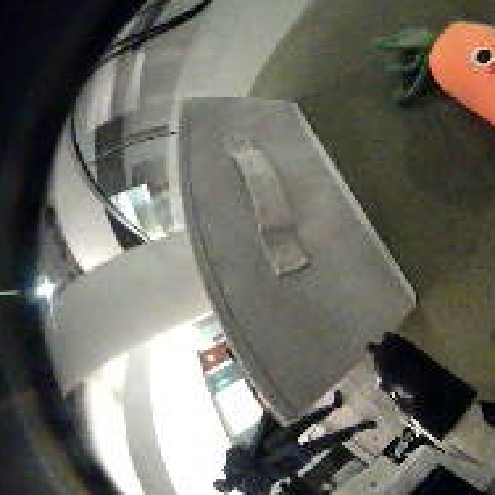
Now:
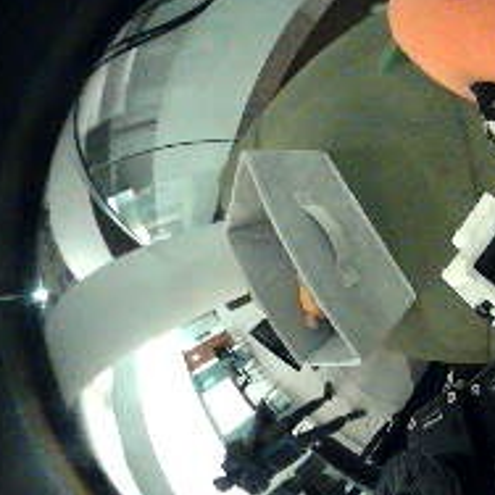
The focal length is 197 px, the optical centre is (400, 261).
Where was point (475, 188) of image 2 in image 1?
out of view
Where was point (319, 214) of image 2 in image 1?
[249, 158]
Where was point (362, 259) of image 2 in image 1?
[316, 233]
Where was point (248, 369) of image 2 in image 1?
hidden
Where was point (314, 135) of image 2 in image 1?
[289, 92]
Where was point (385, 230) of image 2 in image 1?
[369, 192]
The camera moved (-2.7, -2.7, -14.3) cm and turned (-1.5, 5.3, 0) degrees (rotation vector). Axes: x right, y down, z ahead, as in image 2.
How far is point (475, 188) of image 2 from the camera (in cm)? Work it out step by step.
In image 1: out of view, so can't triangulate
Depth: about 25.7 cm
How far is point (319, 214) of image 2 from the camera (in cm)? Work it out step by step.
In image 1: (249, 158)
Lens distortion: too large to triangulate
Depth: about 25.3 cm
